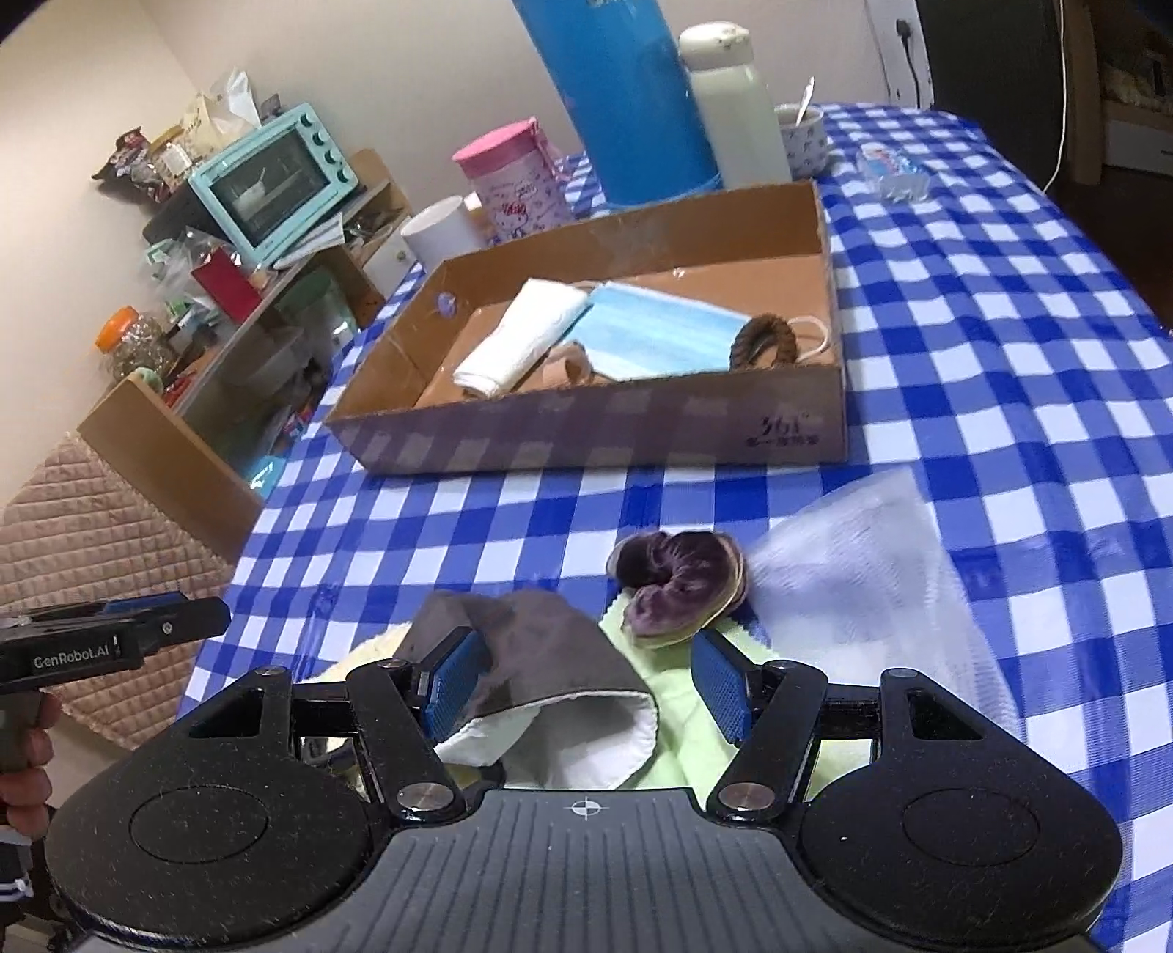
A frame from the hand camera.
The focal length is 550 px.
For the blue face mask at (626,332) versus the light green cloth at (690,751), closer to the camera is the light green cloth.
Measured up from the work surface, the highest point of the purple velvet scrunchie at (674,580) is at 38 millimeters.
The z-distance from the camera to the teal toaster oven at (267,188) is 948 millimeters.
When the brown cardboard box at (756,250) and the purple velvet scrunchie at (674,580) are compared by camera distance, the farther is the brown cardboard box.
